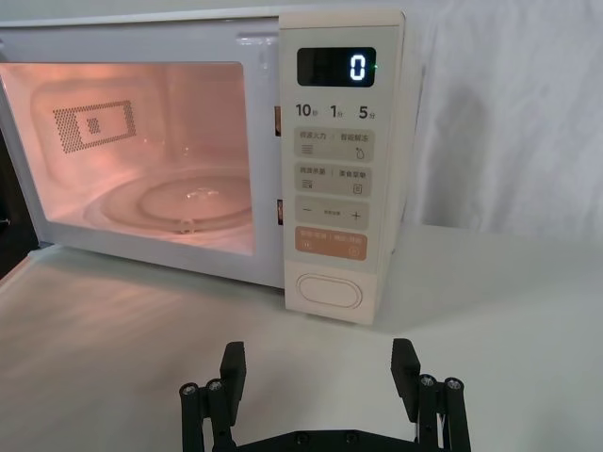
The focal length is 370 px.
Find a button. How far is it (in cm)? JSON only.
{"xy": [330, 291], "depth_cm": 31.5}
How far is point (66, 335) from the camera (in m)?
0.328
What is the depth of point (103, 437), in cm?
24.2
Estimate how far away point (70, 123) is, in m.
0.466
